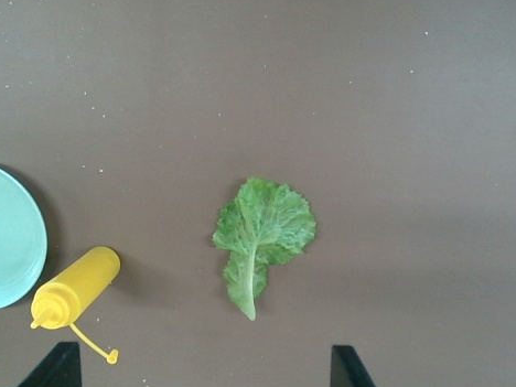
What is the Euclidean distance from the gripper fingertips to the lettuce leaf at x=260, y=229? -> ~360mm
